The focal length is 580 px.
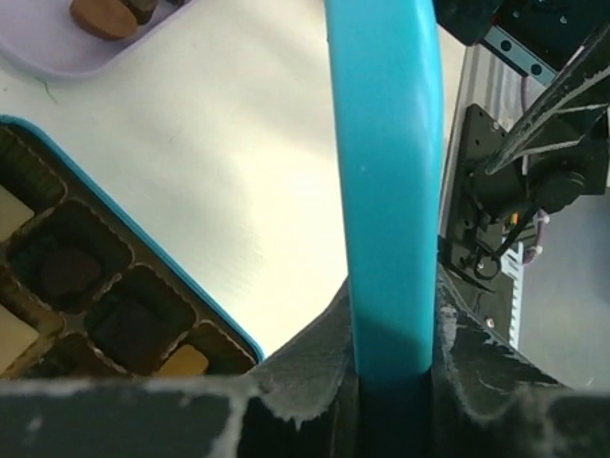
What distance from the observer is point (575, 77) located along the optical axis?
0.217 m

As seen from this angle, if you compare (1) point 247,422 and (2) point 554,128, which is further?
(2) point 554,128

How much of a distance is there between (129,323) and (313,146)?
0.202 meters

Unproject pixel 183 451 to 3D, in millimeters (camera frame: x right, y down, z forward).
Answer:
(-6, 12, 33)

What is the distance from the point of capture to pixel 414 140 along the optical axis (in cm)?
6.5

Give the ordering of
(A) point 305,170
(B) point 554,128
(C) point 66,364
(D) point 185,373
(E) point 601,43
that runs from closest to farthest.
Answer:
(E) point 601,43, (B) point 554,128, (C) point 66,364, (D) point 185,373, (A) point 305,170

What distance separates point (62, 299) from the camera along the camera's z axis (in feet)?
1.000

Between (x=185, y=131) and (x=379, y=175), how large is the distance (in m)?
0.340

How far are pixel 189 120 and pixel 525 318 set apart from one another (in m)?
0.376

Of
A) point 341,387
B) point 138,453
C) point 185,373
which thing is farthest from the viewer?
point 185,373

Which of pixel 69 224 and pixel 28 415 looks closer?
pixel 28 415

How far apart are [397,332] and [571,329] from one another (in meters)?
0.607

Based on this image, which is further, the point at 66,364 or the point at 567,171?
the point at 567,171

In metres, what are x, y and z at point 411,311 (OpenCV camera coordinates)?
(0.014, 0.011, 0.076)

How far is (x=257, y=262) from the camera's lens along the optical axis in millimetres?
400

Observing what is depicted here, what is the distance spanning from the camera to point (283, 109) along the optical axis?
0.445 meters

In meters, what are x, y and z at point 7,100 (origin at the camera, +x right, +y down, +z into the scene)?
(-0.155, -0.069, 0.334)

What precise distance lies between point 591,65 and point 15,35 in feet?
0.991

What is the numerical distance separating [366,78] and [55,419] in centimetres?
4.4

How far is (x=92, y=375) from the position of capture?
0.975ft

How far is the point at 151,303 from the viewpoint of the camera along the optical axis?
1.031 ft

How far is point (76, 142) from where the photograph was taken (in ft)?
1.148

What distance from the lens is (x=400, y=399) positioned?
3.22 inches
